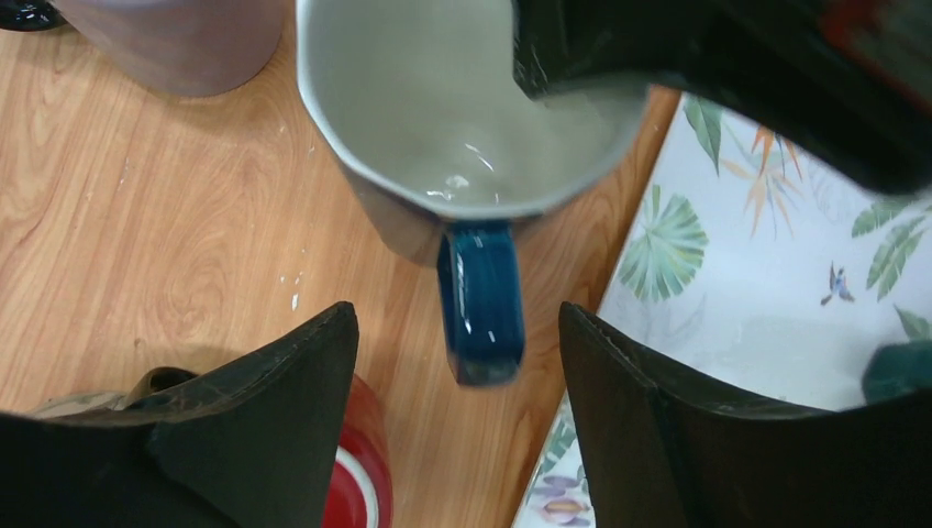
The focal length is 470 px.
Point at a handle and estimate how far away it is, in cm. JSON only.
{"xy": [480, 307], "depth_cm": 10.6}
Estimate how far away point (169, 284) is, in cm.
23.4
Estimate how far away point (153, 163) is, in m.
0.231
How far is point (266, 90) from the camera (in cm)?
24.4
